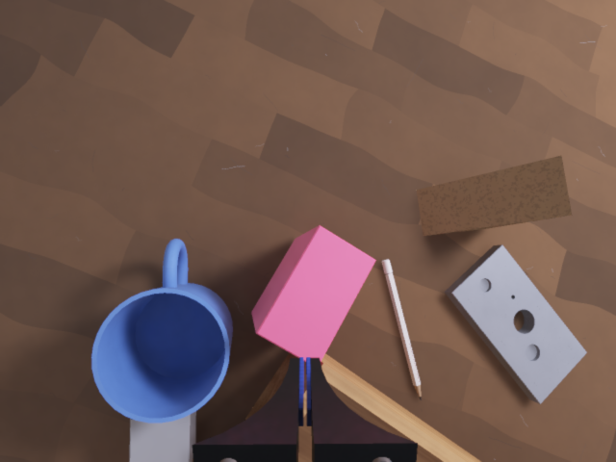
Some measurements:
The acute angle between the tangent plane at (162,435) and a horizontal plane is 0°.
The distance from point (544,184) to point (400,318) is 17.3 cm.
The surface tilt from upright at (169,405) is 0°.
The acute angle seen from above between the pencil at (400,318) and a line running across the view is 76°.
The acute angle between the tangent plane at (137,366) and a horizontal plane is 90°.
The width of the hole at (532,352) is 1.7 cm.
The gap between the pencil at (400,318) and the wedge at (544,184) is 4.7 cm.
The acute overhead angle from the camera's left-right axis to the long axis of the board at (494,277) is 51°.
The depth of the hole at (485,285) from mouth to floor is 0.4 cm.
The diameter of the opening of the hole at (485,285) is 1.4 cm.
